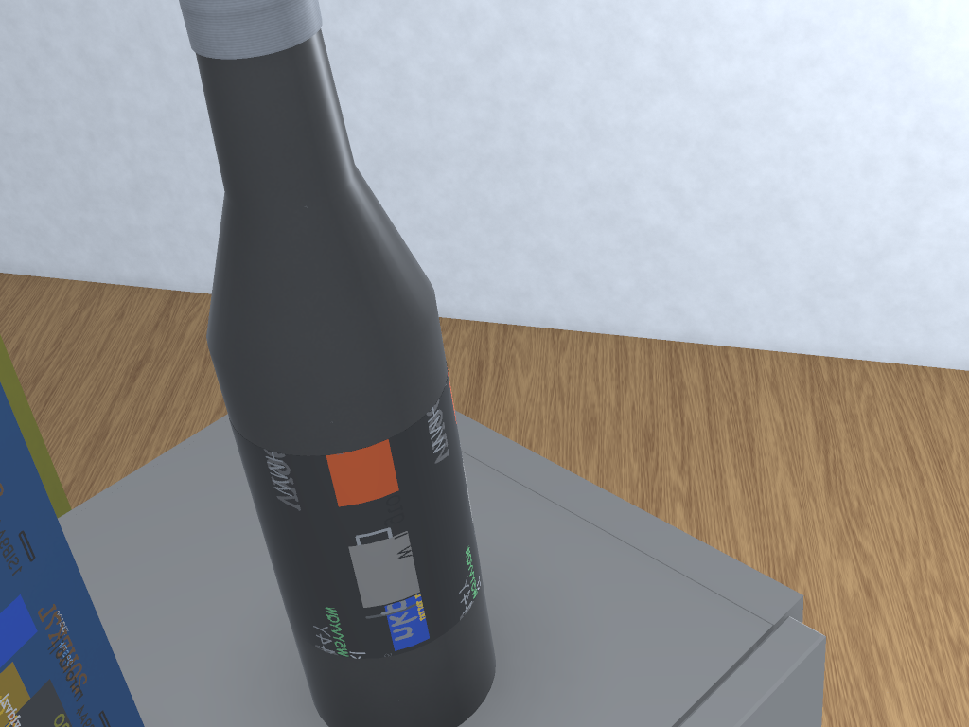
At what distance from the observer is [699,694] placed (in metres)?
0.389

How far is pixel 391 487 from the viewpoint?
331 millimetres

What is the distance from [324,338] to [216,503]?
8.10 inches

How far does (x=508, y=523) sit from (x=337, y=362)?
171mm

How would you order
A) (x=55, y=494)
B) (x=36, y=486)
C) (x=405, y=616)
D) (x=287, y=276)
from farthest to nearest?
(x=55, y=494), (x=405, y=616), (x=287, y=276), (x=36, y=486)

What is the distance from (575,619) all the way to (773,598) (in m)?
0.065

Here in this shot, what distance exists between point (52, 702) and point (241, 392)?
0.277 ft

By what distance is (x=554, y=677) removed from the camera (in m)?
0.401

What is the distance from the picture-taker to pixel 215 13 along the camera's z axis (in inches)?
10.66

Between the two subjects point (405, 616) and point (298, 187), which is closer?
point (298, 187)

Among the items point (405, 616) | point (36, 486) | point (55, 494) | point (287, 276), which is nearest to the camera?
point (36, 486)

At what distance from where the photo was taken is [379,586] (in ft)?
1.140

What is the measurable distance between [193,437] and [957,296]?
2702 millimetres

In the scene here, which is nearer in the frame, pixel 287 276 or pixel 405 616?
pixel 287 276

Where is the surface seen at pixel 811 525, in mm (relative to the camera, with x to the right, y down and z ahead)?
(686, 340, 2680)

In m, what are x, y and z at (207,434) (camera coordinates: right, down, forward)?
(-0.114, 0.029, 0.527)

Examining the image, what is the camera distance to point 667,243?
3.119m

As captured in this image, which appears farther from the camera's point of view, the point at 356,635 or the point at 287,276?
the point at 356,635

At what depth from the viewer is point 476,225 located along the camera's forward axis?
328.3 cm

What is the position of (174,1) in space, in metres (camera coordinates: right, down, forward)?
(-0.775, -0.905, 3.196)

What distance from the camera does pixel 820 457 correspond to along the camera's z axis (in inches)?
112.23

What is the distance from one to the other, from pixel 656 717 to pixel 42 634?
18.5 centimetres

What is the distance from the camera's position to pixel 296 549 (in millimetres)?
344
